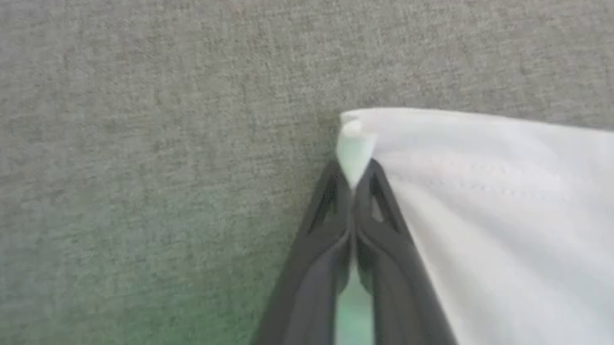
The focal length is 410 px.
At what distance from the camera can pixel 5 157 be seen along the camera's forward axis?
10.1 cm

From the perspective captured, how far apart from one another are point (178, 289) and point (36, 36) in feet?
0.242

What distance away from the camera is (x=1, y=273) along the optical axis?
0.098 meters

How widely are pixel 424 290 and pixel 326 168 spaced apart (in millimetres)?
39

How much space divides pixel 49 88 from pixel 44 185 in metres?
0.024

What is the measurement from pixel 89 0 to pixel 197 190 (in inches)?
2.32

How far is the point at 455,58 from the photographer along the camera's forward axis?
10.5 cm

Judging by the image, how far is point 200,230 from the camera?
99 mm

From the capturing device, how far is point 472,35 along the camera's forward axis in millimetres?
106

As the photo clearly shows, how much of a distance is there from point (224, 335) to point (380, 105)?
0.216ft

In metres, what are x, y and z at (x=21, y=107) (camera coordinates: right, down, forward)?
(-0.070, -0.016, 0.103)

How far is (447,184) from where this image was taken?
0.100 metres

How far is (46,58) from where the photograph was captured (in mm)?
105

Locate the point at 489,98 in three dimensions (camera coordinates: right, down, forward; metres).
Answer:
(0.048, -0.019, 0.103)

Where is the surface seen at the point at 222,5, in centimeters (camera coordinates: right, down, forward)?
(-2.2, -4.5, 10.7)

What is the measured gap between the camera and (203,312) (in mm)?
97

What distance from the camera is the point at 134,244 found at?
99mm

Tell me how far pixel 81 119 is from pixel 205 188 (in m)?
0.035
